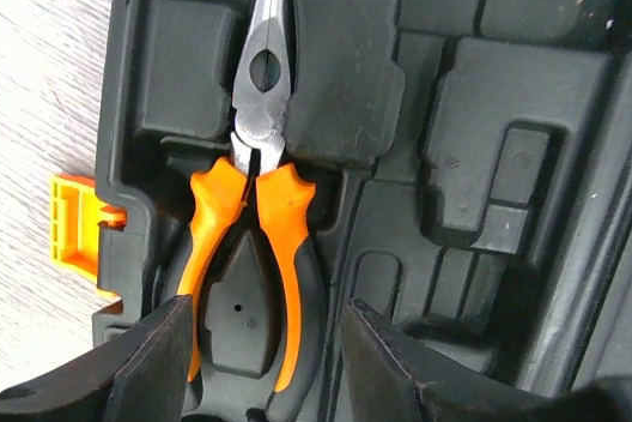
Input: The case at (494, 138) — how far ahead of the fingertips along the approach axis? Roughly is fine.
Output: 27 millimeters.
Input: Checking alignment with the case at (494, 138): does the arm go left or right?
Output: Right.
